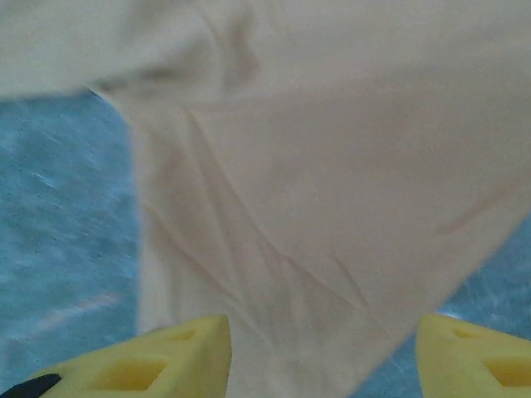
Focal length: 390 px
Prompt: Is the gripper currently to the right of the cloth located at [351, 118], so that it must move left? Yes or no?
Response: No

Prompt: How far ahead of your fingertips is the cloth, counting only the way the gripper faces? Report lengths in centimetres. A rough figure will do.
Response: 7

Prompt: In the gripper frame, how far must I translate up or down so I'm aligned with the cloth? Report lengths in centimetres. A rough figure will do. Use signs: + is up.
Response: +3

